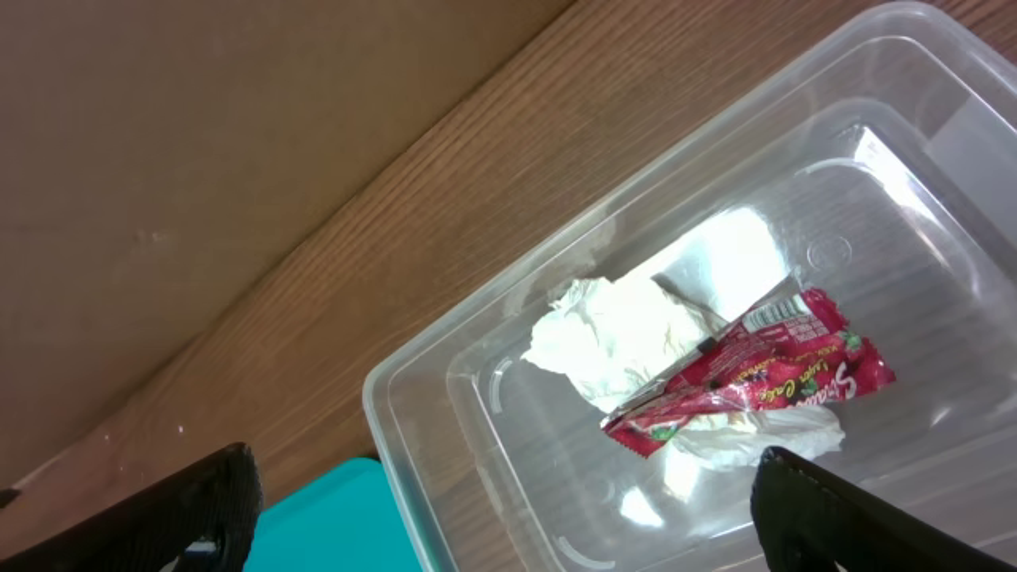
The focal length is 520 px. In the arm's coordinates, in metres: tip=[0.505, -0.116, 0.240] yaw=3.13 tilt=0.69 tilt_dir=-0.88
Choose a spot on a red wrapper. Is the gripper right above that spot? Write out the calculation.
Red wrapper: pixel (788, 359)
Where the gripper would land: (681, 377)
Gap right in the image ≈ 0.049 m
Gap up in the image ≈ 0.011 m
Image right, in the arm's axes = (cos(yaw), sin(yaw)) = (cos(3.13), sin(3.13)) = (-1.000, 0.012)
Image up, in the arm's axes = (-sin(yaw), cos(yaw)) = (-0.012, -1.000)
Move = gap right × image right + gap up × image up = 0.049 × (-1.000, 0.012) + 0.011 × (-0.012, -1.000) = (-0.049, -0.010) m
Goal = tip + move = (0.505, -0.116) + (-0.049, -0.010) = (0.456, -0.126) m
Distance to move = √((-0.049)² + (-0.010)²) = 0.050 m
Lined up (within 0.02 m)? 0.050 ≥ 0.02, so no
